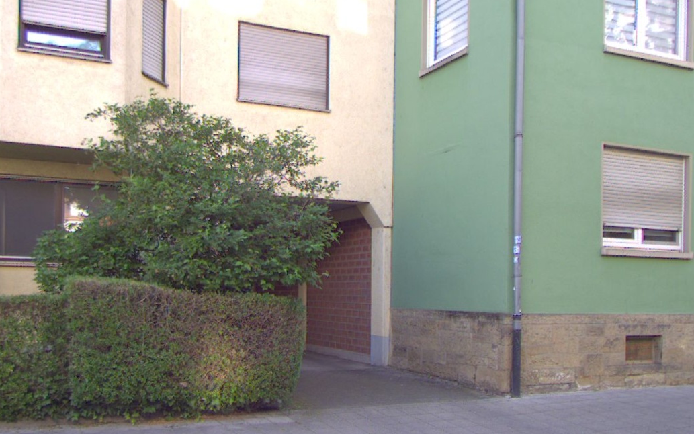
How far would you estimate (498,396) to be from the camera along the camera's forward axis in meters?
9.15

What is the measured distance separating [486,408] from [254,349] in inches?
122

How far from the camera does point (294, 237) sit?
765 cm

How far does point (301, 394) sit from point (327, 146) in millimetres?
4694

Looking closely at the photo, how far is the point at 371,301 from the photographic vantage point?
12391 millimetres

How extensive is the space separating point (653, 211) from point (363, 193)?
471 cm

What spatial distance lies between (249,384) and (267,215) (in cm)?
188

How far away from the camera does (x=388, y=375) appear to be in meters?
10.5

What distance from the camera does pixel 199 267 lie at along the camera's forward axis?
24.5 feet

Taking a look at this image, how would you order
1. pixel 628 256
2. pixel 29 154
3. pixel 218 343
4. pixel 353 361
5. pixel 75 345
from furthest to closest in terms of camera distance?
pixel 353 361, pixel 628 256, pixel 29 154, pixel 218 343, pixel 75 345

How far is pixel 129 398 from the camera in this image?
266 inches

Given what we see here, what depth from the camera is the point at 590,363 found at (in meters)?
10.4

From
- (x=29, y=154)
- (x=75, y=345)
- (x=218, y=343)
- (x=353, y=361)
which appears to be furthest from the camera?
(x=353, y=361)

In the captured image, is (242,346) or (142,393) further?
(242,346)

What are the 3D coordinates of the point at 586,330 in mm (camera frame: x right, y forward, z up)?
(3569, 10340, -1664)

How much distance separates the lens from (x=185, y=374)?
6.91 metres

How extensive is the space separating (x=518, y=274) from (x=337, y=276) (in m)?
4.70

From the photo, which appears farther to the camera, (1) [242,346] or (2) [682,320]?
(2) [682,320]

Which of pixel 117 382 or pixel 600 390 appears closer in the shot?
pixel 117 382

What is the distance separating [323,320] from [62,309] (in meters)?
8.09

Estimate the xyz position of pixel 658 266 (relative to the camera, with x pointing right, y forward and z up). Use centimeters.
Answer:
(494, 1122, -80)

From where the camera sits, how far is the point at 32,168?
31.0 feet

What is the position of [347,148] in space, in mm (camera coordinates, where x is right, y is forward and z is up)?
(-20, 12058, 1153)
